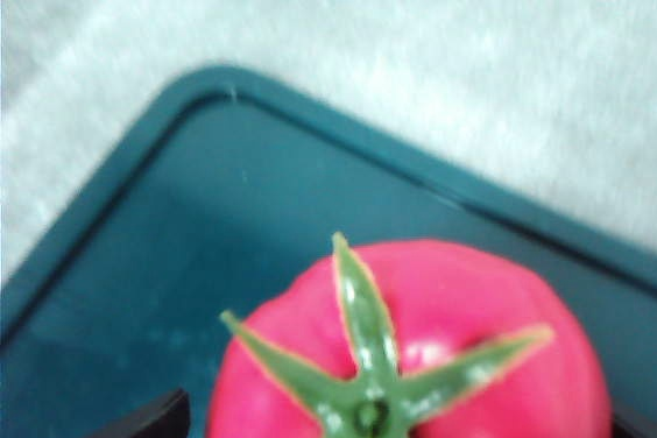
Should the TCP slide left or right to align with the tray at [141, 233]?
Left for the tray at [141, 233].
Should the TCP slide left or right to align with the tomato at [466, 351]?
Right for the tomato at [466, 351].
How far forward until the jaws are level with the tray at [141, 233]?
6.0 cm.
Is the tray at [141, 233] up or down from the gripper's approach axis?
It's up.
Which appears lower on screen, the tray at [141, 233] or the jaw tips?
In the image, the jaw tips appear lower than the tray at [141, 233].
